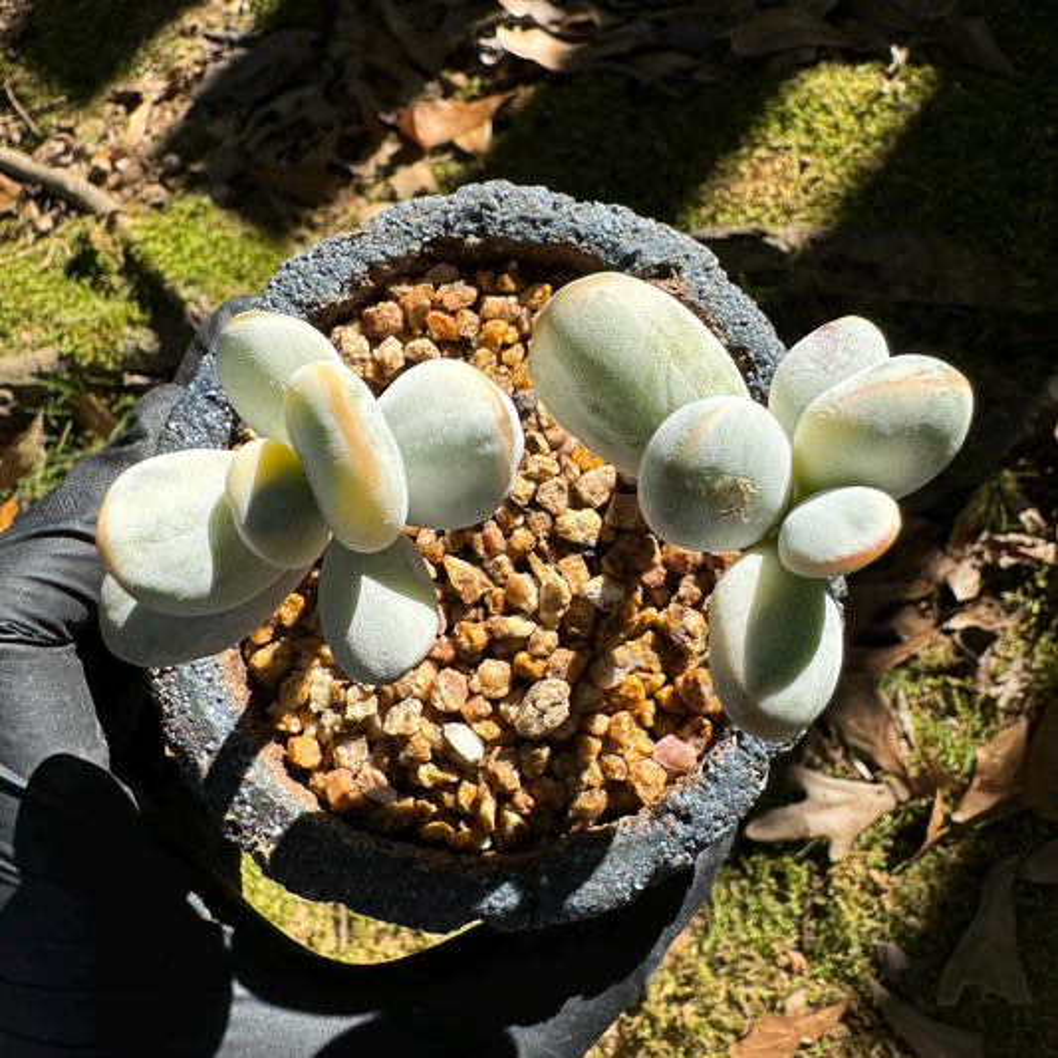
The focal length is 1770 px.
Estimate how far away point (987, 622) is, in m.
0.36
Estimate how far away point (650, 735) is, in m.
0.26
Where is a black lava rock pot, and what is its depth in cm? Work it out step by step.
Pixel: (249, 743)
Edge pixels: (421, 927), (505, 183)
Size in the image = sqrt((505 - 421)**2 + (927 - 183)**2) = 749 px
True size ~ 10.6 cm
Distance = focal length * true size / size in the image = 1770 * 10.6 / 749 = 25.0 cm
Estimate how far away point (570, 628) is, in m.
0.26
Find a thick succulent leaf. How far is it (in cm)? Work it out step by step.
Pixel: (624, 362)
Edge pixels: (532, 346), (745, 386)
Size in the image = sqrt((745 - 532)**2 + (386 - 346)**2) = 217 px
True size ~ 2.5 cm
Distance = focal length * true size / size in the image = 1770 * 2.5 / 217 = 20.4 cm
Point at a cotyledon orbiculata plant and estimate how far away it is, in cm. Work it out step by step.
Pixel: (753, 467)
Edge pixels: (602, 272), (840, 665)
Size in the image = sqrt((840 - 602)**2 + (665 - 272)**2) = 459 px
True size ~ 5.3 cm
Distance = focal length * true size / size in the image = 1770 * 5.3 / 459 = 20.4 cm
